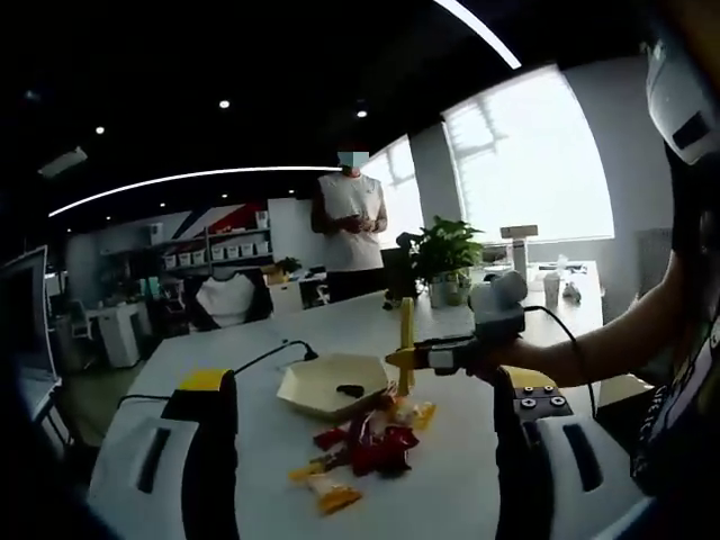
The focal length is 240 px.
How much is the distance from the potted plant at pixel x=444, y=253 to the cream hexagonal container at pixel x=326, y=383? Best guess: 0.68 meters.
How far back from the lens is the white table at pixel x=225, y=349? The white table at pixel x=225, y=349 sits about 0.65 meters away.
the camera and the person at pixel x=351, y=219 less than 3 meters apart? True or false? True.
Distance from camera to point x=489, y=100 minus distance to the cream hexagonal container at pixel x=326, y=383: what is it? 1.44 meters behind.
